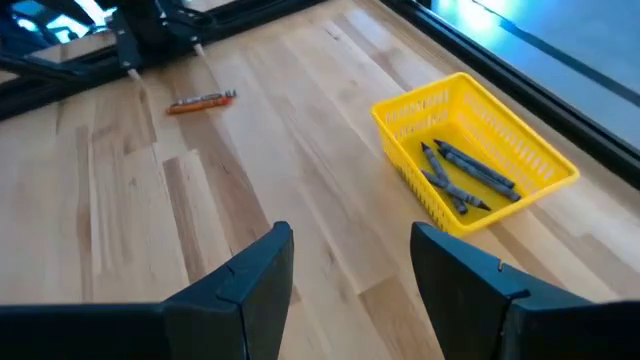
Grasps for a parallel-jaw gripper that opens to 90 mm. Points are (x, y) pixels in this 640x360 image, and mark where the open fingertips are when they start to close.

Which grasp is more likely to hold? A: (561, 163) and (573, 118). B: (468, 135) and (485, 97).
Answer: B

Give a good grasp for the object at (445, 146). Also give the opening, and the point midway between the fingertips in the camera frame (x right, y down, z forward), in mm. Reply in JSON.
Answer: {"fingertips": [[476, 209], [515, 248]], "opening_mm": 43, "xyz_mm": [140, 40, 268]}

